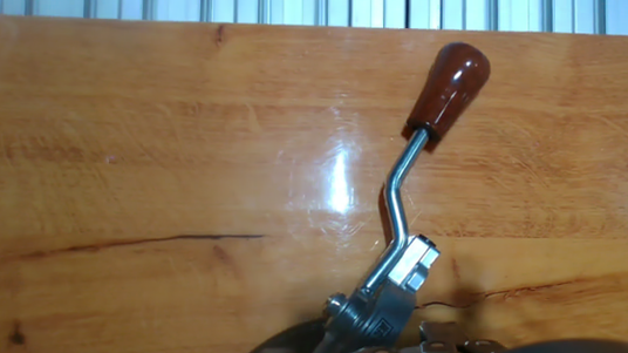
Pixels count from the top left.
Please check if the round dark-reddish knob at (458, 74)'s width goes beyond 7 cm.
no
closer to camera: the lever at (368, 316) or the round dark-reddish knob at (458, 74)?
the lever
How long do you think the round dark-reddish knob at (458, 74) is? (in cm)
6.8 cm
